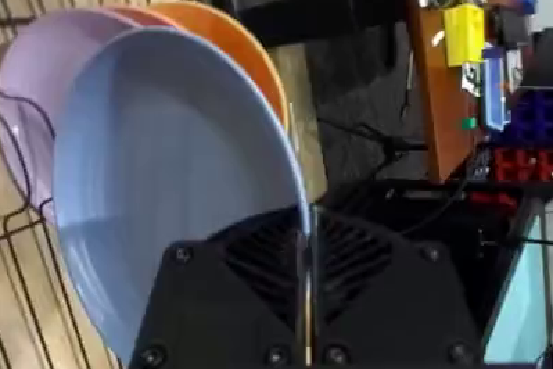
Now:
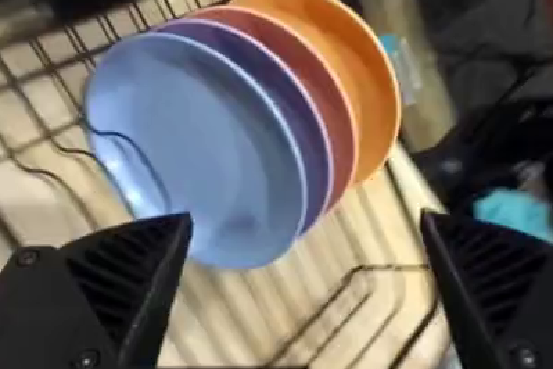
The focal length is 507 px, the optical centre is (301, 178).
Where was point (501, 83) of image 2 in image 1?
[370, 162]
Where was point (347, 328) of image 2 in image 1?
hidden
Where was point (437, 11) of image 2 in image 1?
[324, 85]
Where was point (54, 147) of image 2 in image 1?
out of view
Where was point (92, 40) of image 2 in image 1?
out of view
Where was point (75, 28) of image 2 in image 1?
out of view
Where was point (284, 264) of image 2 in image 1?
hidden
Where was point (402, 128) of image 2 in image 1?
hidden
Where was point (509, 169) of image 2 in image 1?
hidden
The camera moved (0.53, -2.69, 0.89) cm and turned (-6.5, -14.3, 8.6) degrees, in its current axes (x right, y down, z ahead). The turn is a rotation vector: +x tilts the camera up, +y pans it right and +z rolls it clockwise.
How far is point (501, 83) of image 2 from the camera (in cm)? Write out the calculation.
Same point in image 1: (370, 162)
Lens distortion: small
Without the rotation = (370, 162) rotated by (6.5, 14.3, -8.6) degrees = (500, 80)
Parallax in y = 80 - 83 = -3 px, too small to triangulate
Depth by eye ≈ 280.2 cm
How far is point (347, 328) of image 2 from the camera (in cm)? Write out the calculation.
Same point in image 1: hidden, so can't triangulate
Depth by eye ≈ 56.7 cm
